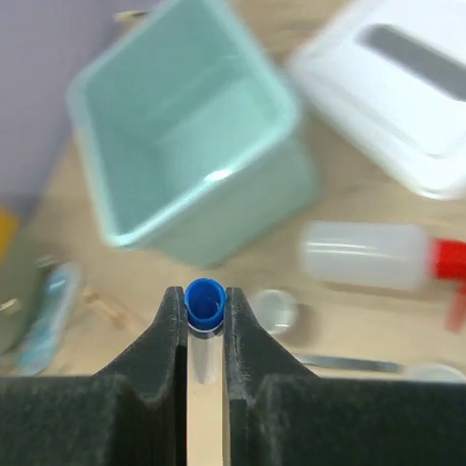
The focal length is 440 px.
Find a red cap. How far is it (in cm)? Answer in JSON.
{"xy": [457, 257], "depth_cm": 35.7}
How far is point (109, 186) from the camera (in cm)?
47.0
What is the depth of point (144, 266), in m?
0.583
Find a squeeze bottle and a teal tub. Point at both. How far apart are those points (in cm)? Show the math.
Squeeze bottle: pixel (361, 254), depth ≈ 39.0 cm
Teal tub: pixel (199, 167), depth ≈ 59.6 cm
Difference in the image plane ≈ 18.8 cm
Depth difference = 59.6 - 39.0 = 20.6 cm
Total distance = √(difference in the image plane² + depth difference²) = √(18.8² + 20.6²) = 27.9 cm
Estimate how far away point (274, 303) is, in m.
0.434
